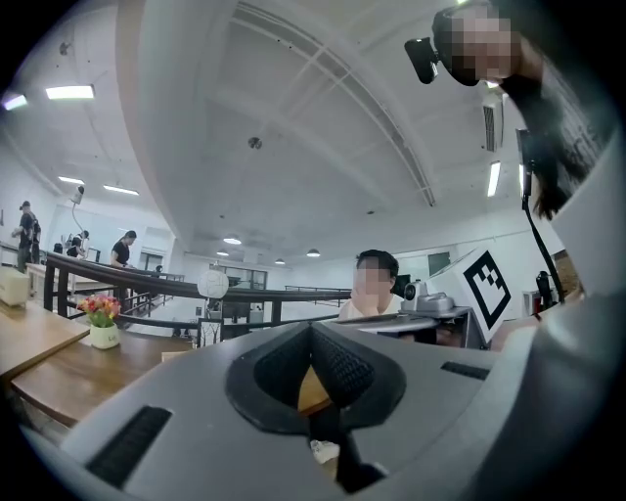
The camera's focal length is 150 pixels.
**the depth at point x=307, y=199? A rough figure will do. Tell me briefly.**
The range from the camera to point x=307, y=199 is 366 centimeters.

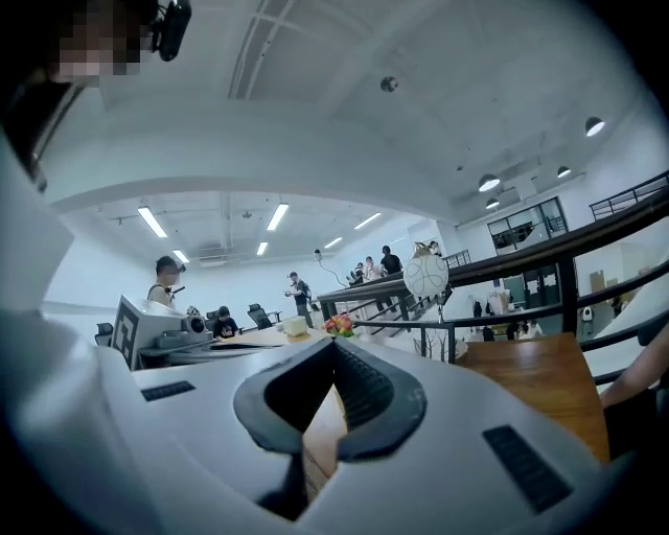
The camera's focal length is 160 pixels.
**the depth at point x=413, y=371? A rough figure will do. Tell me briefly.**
The range from the camera to point x=413, y=371 is 6 centimeters.

